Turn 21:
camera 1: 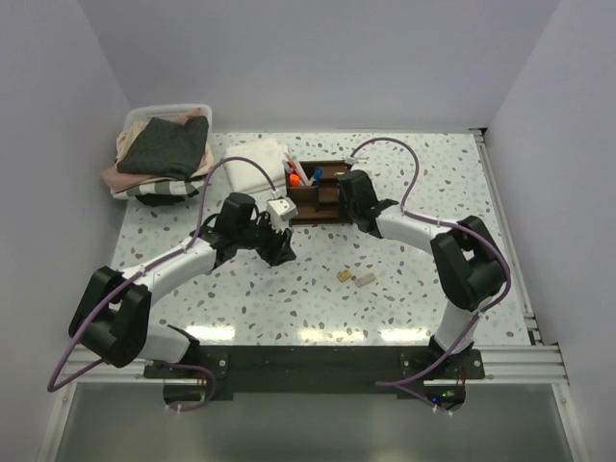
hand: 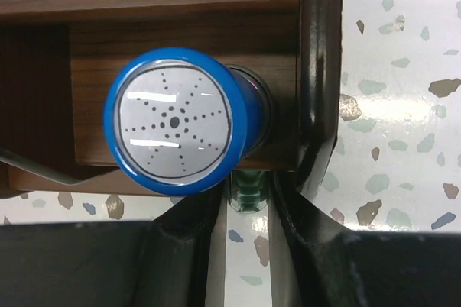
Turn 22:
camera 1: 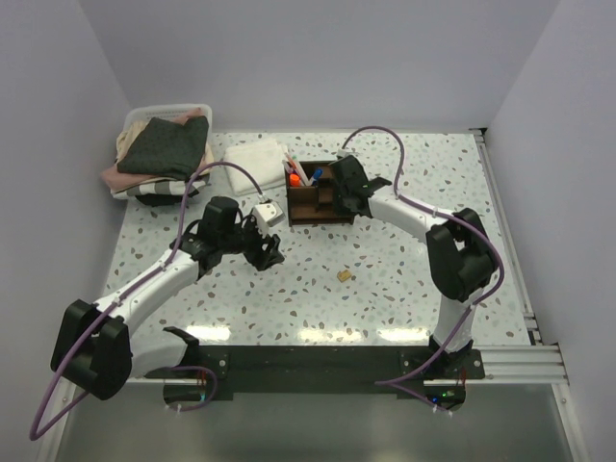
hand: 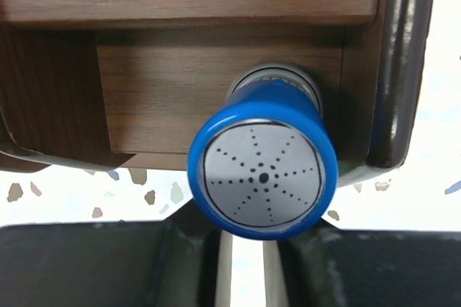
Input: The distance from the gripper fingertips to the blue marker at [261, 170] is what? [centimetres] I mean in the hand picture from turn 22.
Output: Looks like 9.8 centimeters.
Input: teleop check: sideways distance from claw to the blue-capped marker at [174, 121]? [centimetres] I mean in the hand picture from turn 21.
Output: It comes to 1.2 centimeters left.
